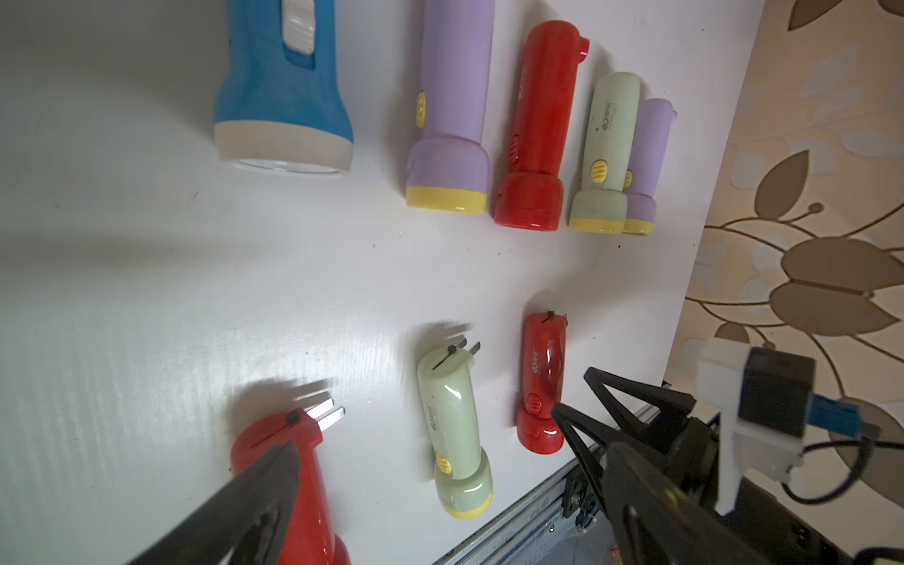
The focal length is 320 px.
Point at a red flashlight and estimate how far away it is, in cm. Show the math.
Location: (532, 191)
Edges: (514, 120), (567, 129)
Span in pixels = √((567 - 514)² + (129 - 120)²) = 54 px
Physical span ≈ 3.6 cm
Distance = focal length × physical span / span in pixels = 320 × 3.6 / 54 = 21.3 cm
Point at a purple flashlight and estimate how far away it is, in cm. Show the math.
Location: (447, 159)
Edges: (417, 103), (484, 107)
Span in pixels = √((484 - 417)² + (107 - 103)²) = 67 px
Physical span ≈ 3.5 cm
Distance = focal length × physical span / span in pixels = 320 × 3.5 / 67 = 16.7 cm
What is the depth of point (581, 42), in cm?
20.2
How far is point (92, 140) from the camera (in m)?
0.109
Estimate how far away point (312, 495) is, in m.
0.165
